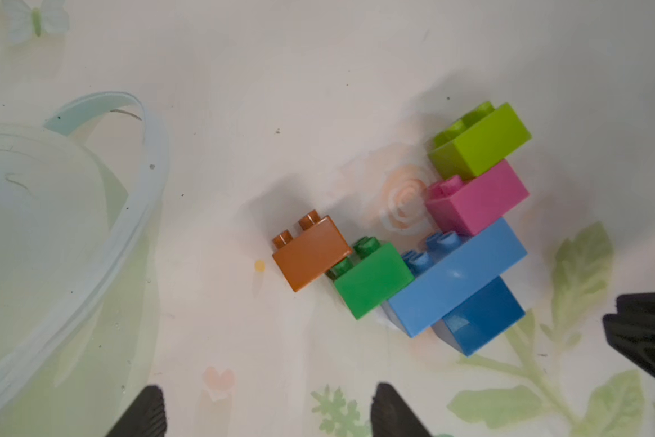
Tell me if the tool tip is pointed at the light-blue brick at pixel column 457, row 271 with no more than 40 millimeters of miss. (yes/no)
no

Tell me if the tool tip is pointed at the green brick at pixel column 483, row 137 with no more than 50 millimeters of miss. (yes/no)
no

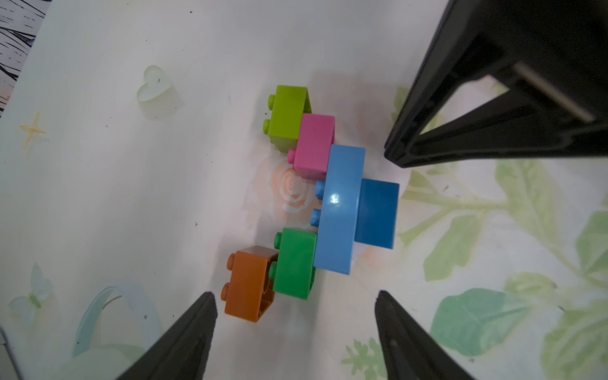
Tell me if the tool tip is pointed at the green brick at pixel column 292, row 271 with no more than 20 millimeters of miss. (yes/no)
yes

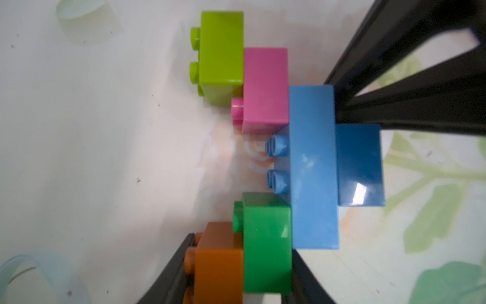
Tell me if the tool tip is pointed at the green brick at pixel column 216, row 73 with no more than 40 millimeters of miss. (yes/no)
no

